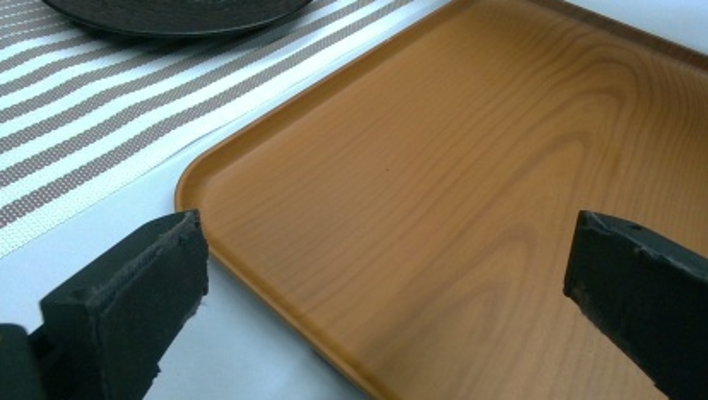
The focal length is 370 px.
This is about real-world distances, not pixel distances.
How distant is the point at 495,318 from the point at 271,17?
0.760 feet

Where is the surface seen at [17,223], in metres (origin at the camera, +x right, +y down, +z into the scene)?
(-0.149, 0.010, 0.163)

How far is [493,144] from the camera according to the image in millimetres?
223

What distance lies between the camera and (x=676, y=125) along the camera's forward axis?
0.256 m

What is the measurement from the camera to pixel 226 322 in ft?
0.477

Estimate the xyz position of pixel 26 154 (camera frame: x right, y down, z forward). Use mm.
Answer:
(-166, -23, 186)

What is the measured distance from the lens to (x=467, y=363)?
0.470 feet

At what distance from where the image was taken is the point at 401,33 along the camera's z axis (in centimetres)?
27.2

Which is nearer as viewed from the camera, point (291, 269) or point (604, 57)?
point (291, 269)

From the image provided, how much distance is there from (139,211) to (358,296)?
11.0 centimetres

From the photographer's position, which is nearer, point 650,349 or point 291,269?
point 650,349

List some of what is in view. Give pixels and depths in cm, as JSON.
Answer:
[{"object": "brown wooden tray", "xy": [469, 164], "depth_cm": 21.0}]

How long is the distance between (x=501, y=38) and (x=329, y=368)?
11.34 inches

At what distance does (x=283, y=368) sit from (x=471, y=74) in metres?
0.229

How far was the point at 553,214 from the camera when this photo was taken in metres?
0.194

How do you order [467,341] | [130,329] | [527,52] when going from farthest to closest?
[527,52] → [467,341] → [130,329]

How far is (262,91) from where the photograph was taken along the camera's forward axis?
0.236 meters

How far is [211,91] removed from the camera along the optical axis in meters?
0.231
